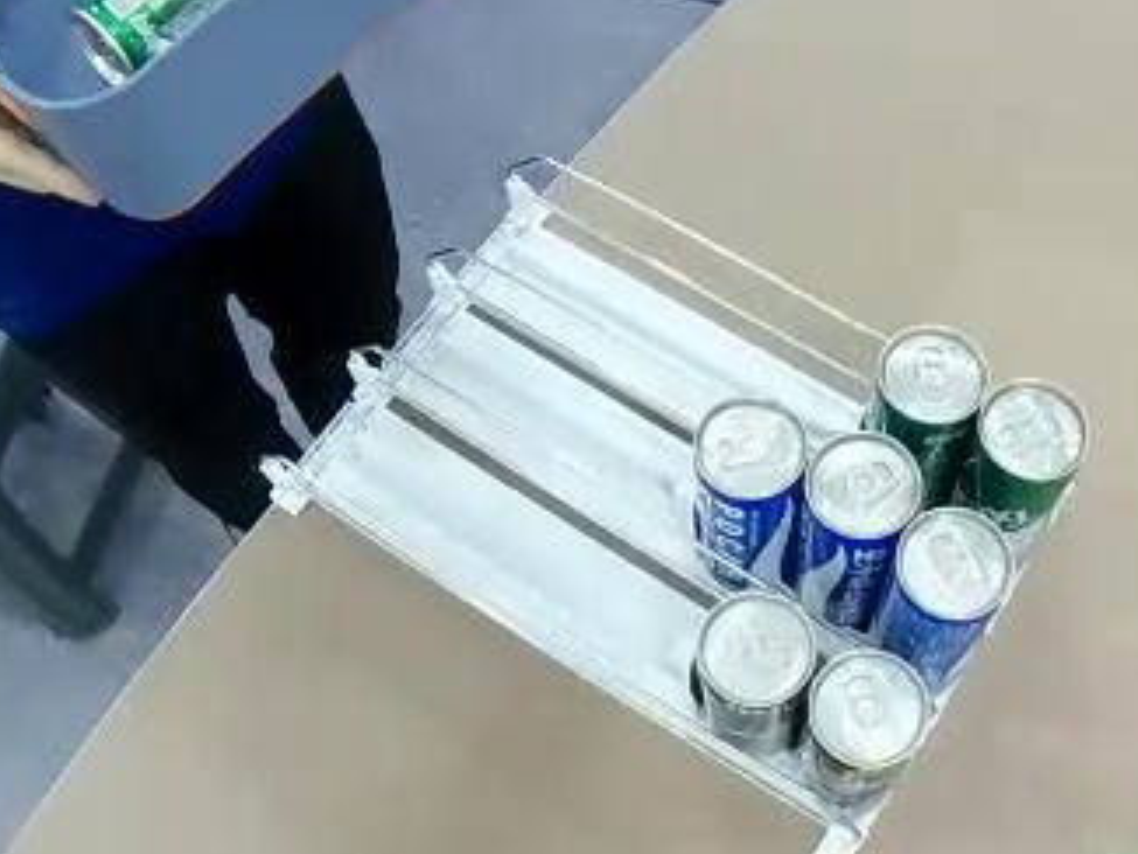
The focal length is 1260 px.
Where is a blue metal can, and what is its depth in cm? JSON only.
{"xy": [957, 561], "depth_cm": 53.4}
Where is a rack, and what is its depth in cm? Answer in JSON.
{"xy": [512, 453], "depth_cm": 70.1}
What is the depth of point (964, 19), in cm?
84.3
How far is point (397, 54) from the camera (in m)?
2.017
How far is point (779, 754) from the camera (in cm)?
61.1
